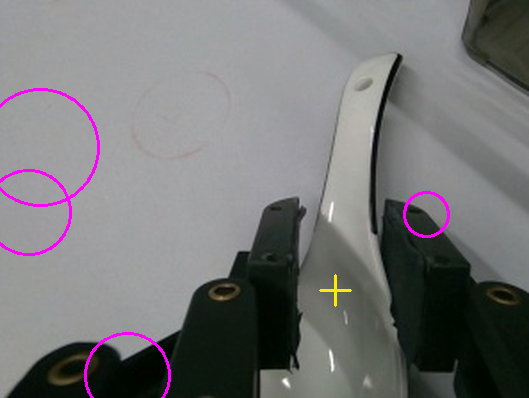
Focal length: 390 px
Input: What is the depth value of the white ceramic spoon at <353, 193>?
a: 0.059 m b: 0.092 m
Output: b
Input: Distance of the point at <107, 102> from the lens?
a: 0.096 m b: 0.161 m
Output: b
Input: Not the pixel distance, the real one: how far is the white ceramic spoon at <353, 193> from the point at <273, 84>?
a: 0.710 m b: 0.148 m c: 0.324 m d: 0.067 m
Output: d
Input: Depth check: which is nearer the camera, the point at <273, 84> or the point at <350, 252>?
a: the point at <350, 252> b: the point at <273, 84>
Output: a
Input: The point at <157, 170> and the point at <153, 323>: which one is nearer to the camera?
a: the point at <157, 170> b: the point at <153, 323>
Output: b
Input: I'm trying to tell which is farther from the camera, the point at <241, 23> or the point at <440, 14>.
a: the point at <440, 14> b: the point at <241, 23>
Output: b
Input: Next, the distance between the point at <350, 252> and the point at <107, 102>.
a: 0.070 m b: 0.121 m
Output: b
